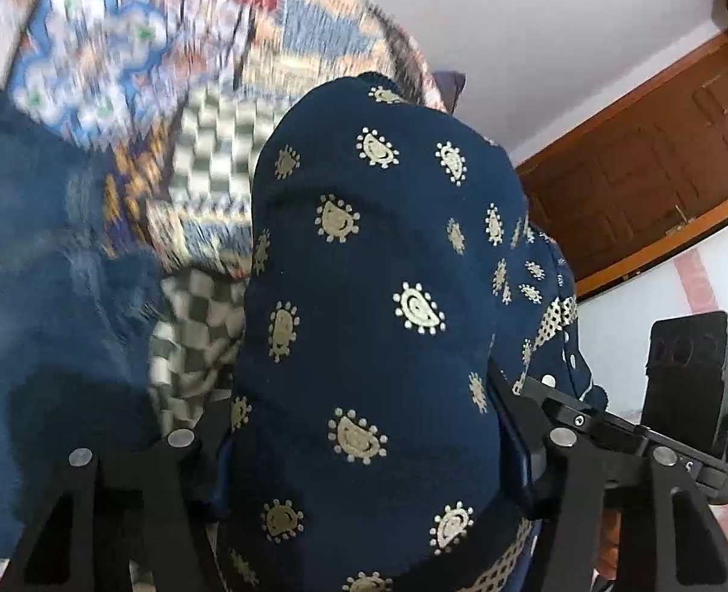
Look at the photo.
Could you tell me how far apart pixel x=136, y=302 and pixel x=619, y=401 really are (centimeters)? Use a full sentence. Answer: The straight-line distance between pixel x=136, y=302 and pixel x=619, y=401 is 138.8 cm.
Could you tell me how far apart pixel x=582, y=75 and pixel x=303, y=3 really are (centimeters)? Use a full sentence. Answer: The straight-line distance between pixel x=582, y=75 and pixel x=303, y=3 is 181.5 cm.
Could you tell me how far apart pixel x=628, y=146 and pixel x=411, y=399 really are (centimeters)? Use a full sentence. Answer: The straight-line distance between pixel x=628, y=146 and pixel x=411, y=399 is 216.0 cm.
